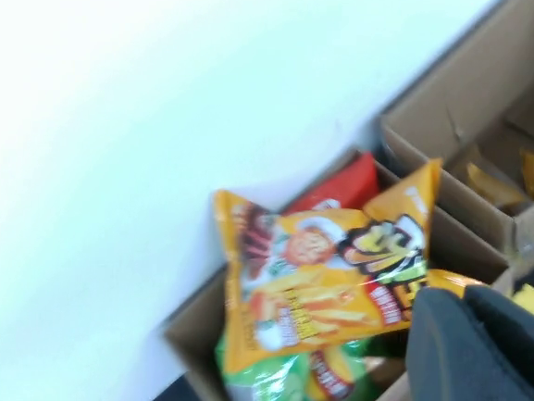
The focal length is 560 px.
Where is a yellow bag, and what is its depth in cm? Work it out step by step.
Position in the image: (311, 290)
Endpoints: (226, 282), (428, 252)
Apparent span = √((428 - 226)² + (282 - 252)²) = 204 px
True span ≈ 19.5 cm
Distance = focal length × true span / apparent span = 560 × 19.5 / 204 = 53.5 cm
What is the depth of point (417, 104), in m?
0.629
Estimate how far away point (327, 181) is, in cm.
62.6
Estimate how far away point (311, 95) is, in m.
0.545
